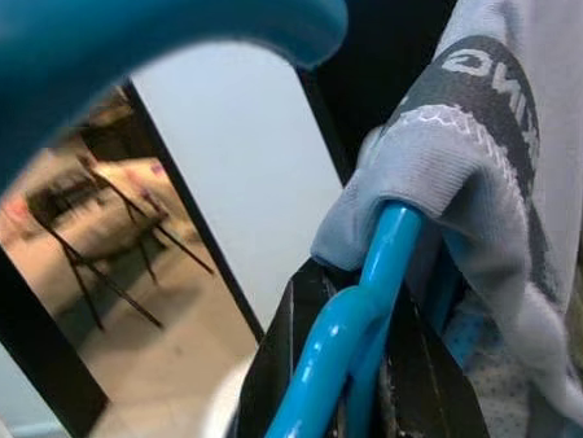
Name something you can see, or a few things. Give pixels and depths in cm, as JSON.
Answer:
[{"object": "hook", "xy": [78, 16], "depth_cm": 6.9}]

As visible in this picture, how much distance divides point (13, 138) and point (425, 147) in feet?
0.197

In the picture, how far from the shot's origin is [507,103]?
0.110 metres

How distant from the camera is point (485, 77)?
11.3 centimetres

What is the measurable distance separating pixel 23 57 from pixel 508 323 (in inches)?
3.85

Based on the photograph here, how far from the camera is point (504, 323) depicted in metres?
0.108

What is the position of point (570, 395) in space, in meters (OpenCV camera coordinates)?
(0.066, 0.042, 0.125)

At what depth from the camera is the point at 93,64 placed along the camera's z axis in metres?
0.073

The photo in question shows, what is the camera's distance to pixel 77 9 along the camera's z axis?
0.069m

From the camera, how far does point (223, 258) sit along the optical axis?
1.135 m

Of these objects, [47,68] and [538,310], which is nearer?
[47,68]

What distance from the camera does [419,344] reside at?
0.245 ft

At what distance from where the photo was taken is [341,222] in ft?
0.281

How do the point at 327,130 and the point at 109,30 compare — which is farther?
the point at 327,130

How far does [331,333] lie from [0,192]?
2.00 inches

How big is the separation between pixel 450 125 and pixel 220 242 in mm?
1046

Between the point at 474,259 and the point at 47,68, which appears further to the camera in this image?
the point at 474,259

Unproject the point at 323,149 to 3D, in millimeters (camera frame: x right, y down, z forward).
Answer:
(59, -130, 968)
